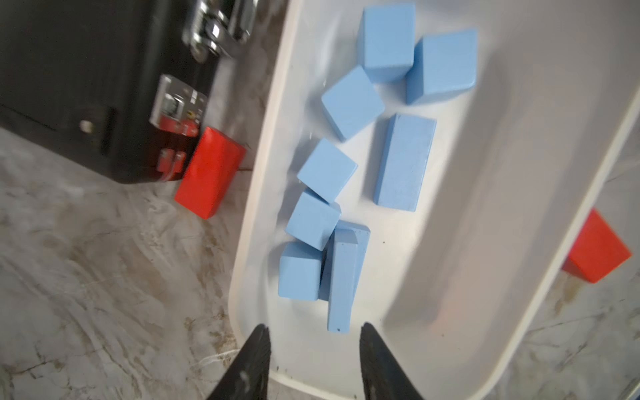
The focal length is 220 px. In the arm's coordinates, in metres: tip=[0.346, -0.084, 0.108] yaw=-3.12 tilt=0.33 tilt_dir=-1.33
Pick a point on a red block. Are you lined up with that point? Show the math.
Red block: at (209, 173)
Where the gripper would land: (323, 267)
Error right in the picture ≈ -0.086 m
Error up in the picture ≈ 0.062 m
Picture right, in the arm's axes = (cos(yaw), sin(yaw)) = (cos(-3.12), sin(-3.12)) = (-1.000, -0.022)
Picture up, in the arm's axes = (-sin(yaw), cos(yaw)) = (0.022, -1.000)
Move = error right · picture right + error up · picture up = -0.086 · (-1.000, -0.022) + 0.062 · (0.022, -1.000) = (0.087, -0.060) m
Target = tip + move = (0.346, -0.084) + (0.087, -0.060) = (0.433, -0.144) m
Distance to move = √(0.087² + (-0.060)²) = 0.106 m
Lined up (within 0.02 m)? 0.106 ≥ 0.02, so no
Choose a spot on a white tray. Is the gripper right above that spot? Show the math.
White tray: at (248, 208)
Where the gripper would land: (323, 267)
Error right in the picture ≈ -0.038 m
Error up in the picture ≈ 0.045 m
Picture right, in the arm's axes = (cos(yaw), sin(yaw)) = (cos(-3.12), sin(-3.12)) = (-1.000, -0.022)
Picture up, in the arm's axes = (-sin(yaw), cos(yaw)) = (0.022, -1.000)
Move = error right · picture right + error up · picture up = -0.038 · (-1.000, -0.022) + 0.045 · (0.022, -1.000) = (0.039, -0.044) m
Target = tip + move = (0.346, -0.084) + (0.039, -0.044) = (0.385, -0.128) m
Distance to move = √(0.039² + (-0.044)²) = 0.059 m
Lined up (within 0.02 m)? 0.059 ≥ 0.02, so no
